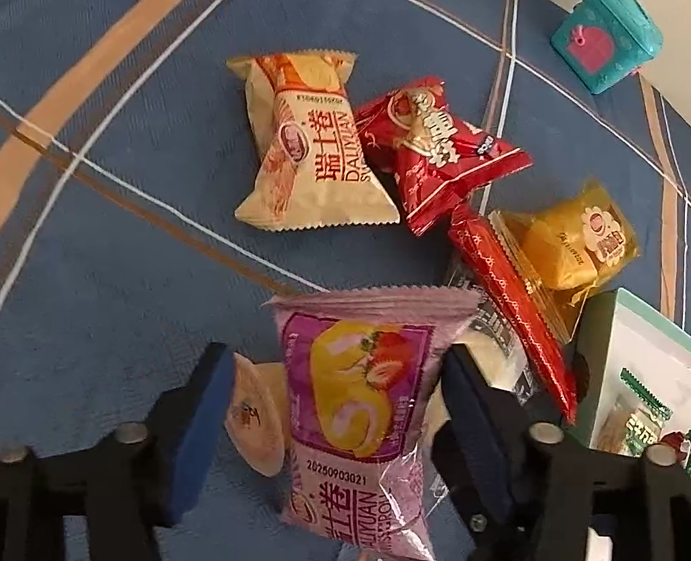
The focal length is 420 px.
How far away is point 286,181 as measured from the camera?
0.161 m

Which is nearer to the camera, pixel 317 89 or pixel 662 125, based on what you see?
pixel 317 89

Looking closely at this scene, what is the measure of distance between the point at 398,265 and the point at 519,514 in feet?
0.474

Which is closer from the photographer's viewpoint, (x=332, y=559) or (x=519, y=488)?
(x=519, y=488)

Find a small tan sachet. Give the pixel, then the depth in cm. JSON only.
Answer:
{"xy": [258, 418], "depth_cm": 13.8}

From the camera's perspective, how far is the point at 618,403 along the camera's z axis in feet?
0.726

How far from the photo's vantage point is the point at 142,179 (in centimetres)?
17.2

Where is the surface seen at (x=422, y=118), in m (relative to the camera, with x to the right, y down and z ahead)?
(0.035, -0.073, 0.178)

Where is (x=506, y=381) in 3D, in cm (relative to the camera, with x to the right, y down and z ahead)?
(6.6, 4.2, 15.9)

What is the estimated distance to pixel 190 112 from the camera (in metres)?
0.187

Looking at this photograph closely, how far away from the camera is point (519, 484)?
0.070 m

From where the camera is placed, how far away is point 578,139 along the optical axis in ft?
0.896

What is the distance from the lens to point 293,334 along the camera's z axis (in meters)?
0.120

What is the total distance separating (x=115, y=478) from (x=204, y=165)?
0.153 metres

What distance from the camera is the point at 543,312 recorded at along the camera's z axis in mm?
192

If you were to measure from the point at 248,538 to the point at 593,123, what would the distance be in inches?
14.54

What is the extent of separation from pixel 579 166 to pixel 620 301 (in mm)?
106

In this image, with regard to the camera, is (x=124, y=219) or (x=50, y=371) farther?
(x=124, y=219)

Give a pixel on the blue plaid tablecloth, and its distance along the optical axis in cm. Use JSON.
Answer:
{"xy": [16, 158], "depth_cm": 15.1}
